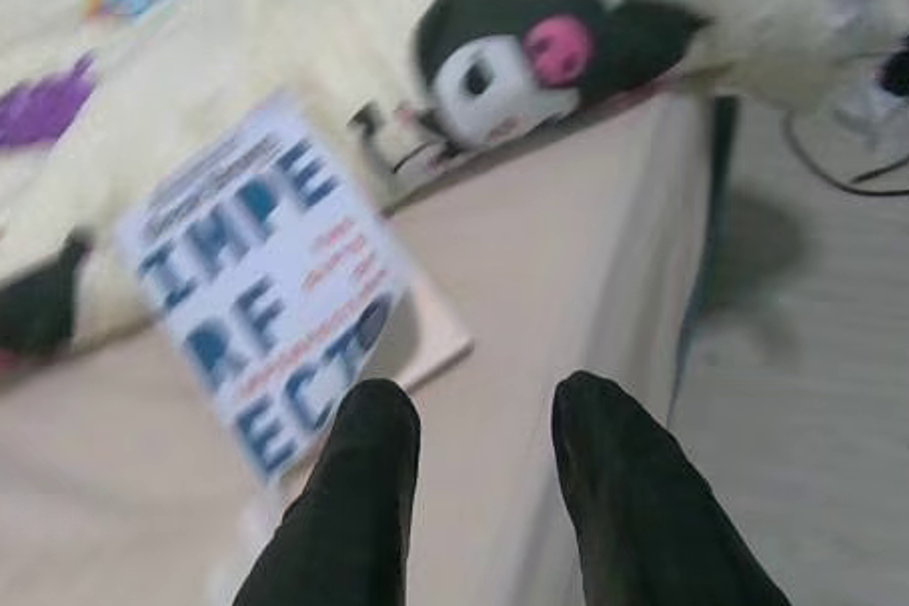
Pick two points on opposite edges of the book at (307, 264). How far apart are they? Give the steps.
Actual size ≈ 14.5 cm
Opposite edges: (182, 352), (378, 216)
Size in pixels = √((378 - 182)² + (352 - 216)²) = 239 px
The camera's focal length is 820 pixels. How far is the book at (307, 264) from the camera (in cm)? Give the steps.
Distance from the camera = focal length × actual size / size in pixels = 820 × 14.5 / 239 = 49.7 cm
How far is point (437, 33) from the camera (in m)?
0.512
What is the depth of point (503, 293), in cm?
50.1
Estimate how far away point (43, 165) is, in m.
0.601
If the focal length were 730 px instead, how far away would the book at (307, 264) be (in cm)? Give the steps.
Distance from the camera = focal length × actual size / size in pixels = 730 × 14.5 / 239 = 44.3 cm
